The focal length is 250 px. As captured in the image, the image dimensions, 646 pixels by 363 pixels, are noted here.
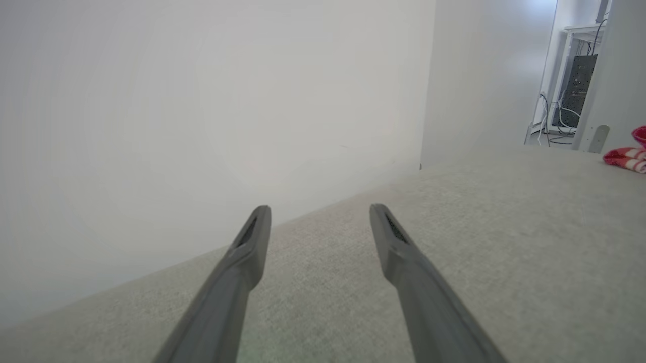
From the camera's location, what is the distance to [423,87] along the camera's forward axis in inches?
22.98

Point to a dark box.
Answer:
(575,96)

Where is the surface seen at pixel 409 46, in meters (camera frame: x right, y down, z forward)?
(0.183, -0.263, 0.519)

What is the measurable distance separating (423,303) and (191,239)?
1.161 feet

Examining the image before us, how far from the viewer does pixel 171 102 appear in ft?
0.961

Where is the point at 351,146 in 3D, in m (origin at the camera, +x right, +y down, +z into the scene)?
(0.057, -0.050, 0.490)

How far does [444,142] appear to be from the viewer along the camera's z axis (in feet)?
2.170

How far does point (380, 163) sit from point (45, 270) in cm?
54.0

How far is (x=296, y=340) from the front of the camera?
13.3 centimetres

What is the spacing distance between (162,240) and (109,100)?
0.179 m

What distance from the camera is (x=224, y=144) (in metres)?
0.344

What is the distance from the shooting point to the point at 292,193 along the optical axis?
43.1cm

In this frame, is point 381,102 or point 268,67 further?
point 381,102

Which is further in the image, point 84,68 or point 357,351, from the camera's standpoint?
point 84,68

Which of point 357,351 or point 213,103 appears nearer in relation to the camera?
point 357,351

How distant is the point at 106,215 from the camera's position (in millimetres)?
280

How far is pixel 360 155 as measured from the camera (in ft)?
1.670

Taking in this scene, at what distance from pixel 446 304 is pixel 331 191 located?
0.424 metres
